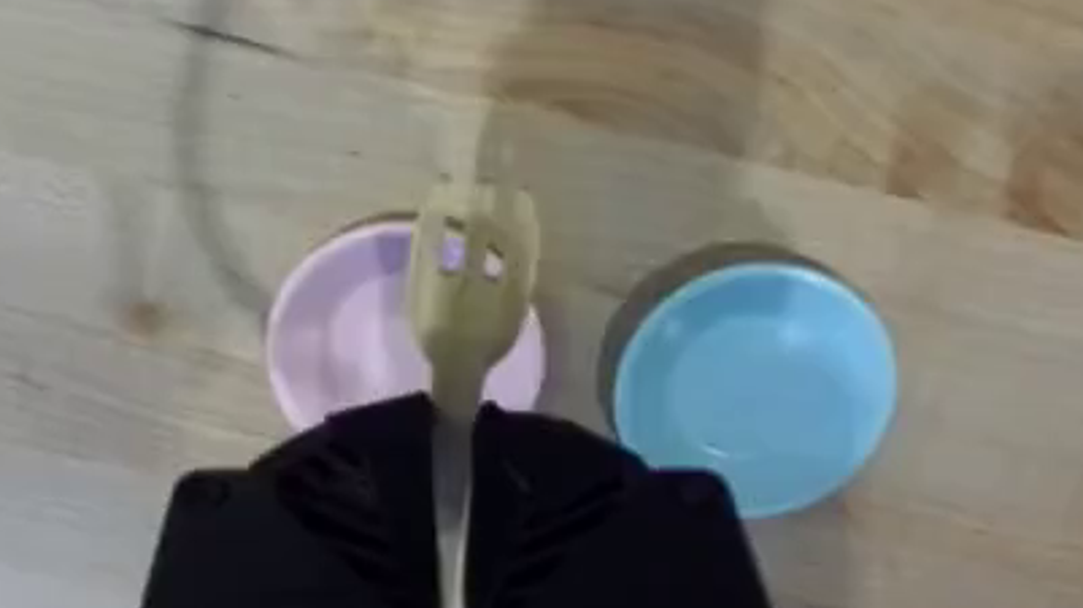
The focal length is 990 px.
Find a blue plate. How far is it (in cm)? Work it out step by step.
Pixel: (752, 393)
Edge pixels: (647, 318), (876, 445)
Size in the image = sqrt((876 - 647)^2 + (445 - 318)^2) = 262 px
Physical size ≈ 7.7 cm
Distance from the camera = focal length * physical size / size in the image = 990 * 7.7 / 262 = 29.1 cm
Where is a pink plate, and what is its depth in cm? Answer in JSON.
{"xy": [344, 358], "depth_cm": 28.7}
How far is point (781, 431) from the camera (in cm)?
28.9
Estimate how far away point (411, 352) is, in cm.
28.6
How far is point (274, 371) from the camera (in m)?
0.284
